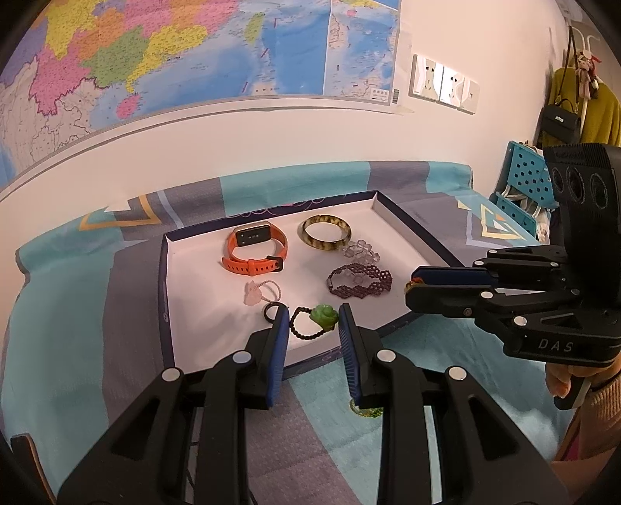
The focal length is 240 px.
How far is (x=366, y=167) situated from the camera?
0.399m

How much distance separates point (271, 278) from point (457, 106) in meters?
0.545

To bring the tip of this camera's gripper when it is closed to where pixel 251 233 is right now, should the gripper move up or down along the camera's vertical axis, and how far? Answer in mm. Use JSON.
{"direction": "up", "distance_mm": 54}

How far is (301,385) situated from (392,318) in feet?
0.346

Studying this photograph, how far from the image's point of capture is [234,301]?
0.213 meters

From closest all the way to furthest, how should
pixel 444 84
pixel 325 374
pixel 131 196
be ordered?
pixel 325 374 < pixel 131 196 < pixel 444 84

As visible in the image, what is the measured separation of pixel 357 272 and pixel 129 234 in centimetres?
32.4

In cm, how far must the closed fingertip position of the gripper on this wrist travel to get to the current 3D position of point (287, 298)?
9.5

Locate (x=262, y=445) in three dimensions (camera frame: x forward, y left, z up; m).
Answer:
(0.122, 0.034, -0.136)

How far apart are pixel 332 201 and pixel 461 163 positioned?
1.530 feet

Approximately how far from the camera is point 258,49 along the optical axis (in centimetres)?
22.4

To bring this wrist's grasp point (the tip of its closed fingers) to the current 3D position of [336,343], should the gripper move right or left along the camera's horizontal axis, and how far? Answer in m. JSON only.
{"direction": "right", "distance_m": 0.021}

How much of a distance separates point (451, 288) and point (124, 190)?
1.293 feet

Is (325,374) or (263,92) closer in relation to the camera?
(325,374)

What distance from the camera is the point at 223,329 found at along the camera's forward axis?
0.622ft

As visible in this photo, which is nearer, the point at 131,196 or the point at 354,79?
the point at 131,196

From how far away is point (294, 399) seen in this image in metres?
0.153

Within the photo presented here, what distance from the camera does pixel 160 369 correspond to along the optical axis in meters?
0.151

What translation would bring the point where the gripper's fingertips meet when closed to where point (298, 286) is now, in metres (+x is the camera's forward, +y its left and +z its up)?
(0.103, 0.013, 0.000)

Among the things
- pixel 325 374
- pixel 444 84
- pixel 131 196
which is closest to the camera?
pixel 325 374

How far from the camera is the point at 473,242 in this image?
12.27 inches

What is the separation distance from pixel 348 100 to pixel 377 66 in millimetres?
86

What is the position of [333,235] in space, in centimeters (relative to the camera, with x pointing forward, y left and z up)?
(29.8, -2.7, 1.8)

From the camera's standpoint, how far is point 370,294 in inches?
9.15

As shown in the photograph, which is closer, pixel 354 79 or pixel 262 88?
pixel 262 88

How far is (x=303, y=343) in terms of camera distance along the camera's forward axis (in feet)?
0.619

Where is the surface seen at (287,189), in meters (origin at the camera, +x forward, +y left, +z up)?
(0.358, 0.038, 0.094)
